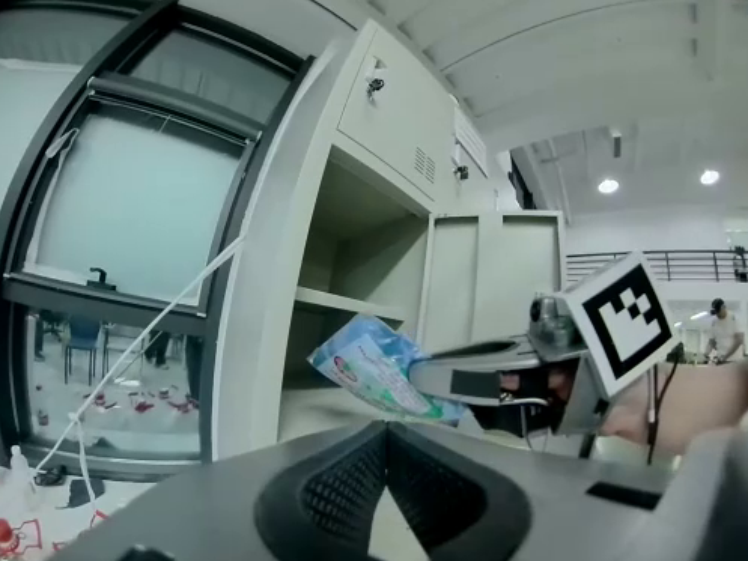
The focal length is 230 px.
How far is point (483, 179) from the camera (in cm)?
66.4
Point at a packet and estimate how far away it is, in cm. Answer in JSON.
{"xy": [370, 366], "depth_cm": 18.9}
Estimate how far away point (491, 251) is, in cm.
38.9
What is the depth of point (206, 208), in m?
0.736
